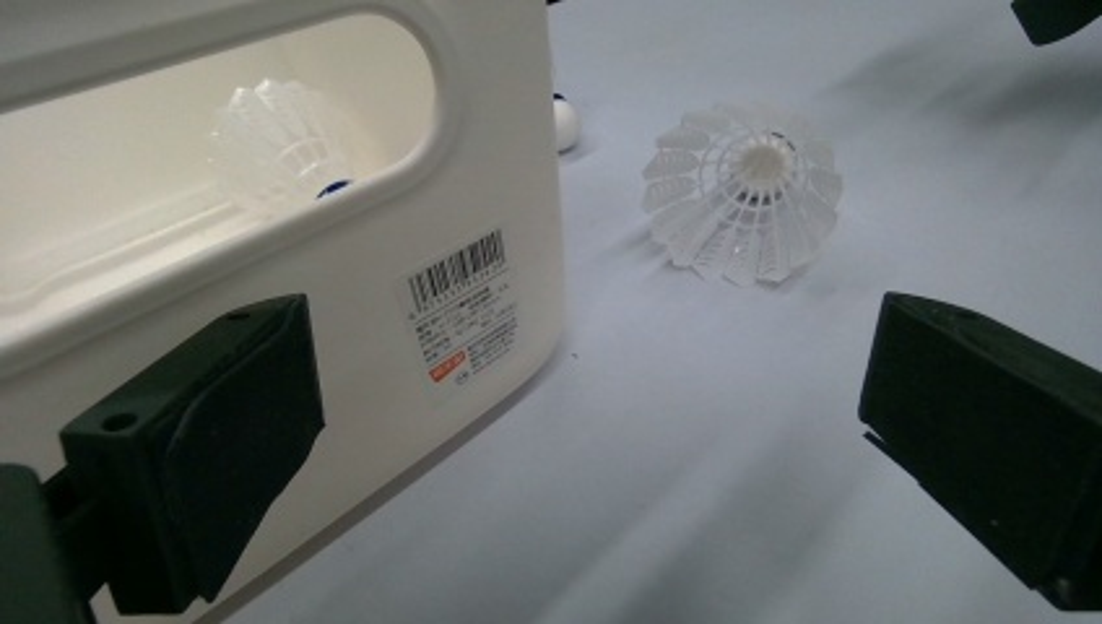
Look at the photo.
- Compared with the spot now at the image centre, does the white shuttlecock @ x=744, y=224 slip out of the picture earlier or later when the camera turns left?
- earlier
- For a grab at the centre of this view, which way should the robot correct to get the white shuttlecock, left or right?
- right
